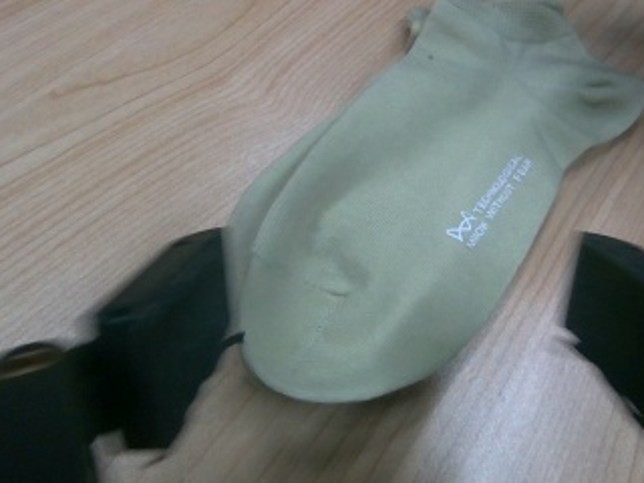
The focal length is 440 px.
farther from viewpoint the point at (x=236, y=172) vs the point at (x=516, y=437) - the point at (x=236, y=172)
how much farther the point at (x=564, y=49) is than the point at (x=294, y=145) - 3.5 centimetres
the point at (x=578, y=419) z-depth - 12.3 centimetres
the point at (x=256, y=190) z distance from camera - 14.2 centimetres
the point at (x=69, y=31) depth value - 16.9 centimetres
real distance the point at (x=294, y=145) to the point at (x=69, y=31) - 9.7 centimetres
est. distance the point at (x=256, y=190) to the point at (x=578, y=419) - 12.1 centimetres
